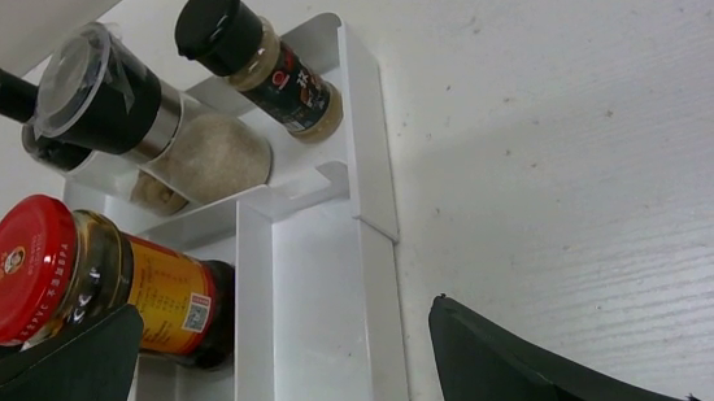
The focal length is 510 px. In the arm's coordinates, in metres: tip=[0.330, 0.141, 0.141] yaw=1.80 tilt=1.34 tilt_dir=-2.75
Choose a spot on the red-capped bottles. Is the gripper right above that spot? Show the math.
Red-capped bottles: pixel (53, 273)
Spot straight below the gripper: (441, 369)
Gap right in the picture: about -0.099 m
Gap up in the picture: about 0.029 m
Picture right, in the arm's axes = (cos(yaw), sin(yaw)) = (cos(1.80), sin(1.80)) = (-0.227, 0.974)
Picture up, in the arm's axes = (-sin(yaw), cos(yaw)) = (-0.974, -0.227)
Move = gap right * picture right + gap up * picture up = -0.099 * (-0.227, 0.974) + 0.029 * (-0.974, -0.227) = (-0.006, -0.103) m
Target = tip + move = (0.330, 0.141) + (-0.006, -0.103) = (0.324, 0.038) m
Length of the move = sqrt((-0.006)^2 + (-0.103)^2) = 0.103 m
Lined up (within 0.02 m)? 0.103 >= 0.02, so no
